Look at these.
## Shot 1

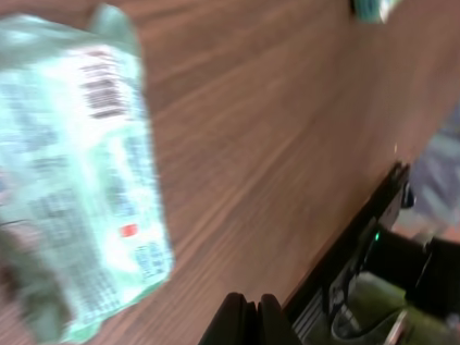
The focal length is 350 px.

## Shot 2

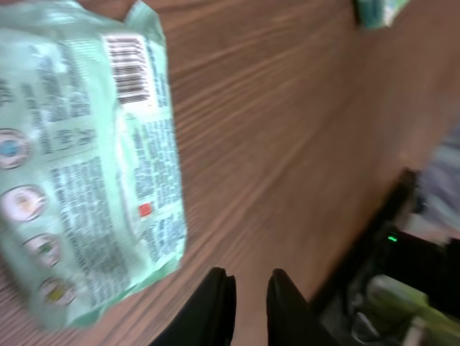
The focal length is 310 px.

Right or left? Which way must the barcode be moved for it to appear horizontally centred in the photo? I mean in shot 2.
right
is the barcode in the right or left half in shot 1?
left
